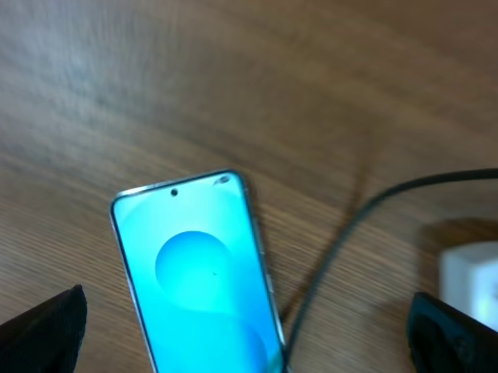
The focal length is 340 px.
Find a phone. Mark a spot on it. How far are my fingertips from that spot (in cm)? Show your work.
Where the fingertips would meet: at (245, 308), depth ≈ 9.5 cm
Phone: at (183, 220), depth ≈ 17.4 cm
Ahead = object depth − fingertip depth = 17.4 − 9.5 = 7.9 cm
Right of the fingertips ≈ -3.2 cm
Down from the fingertips ≈ -1.6 cm
Distance = √(ahead² + right² + down²) = √(7.9² + (-3.2)² + (-1.6)²) = 8.7 cm
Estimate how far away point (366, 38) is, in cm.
17.3
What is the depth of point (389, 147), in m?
0.176
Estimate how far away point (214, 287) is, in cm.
17.5
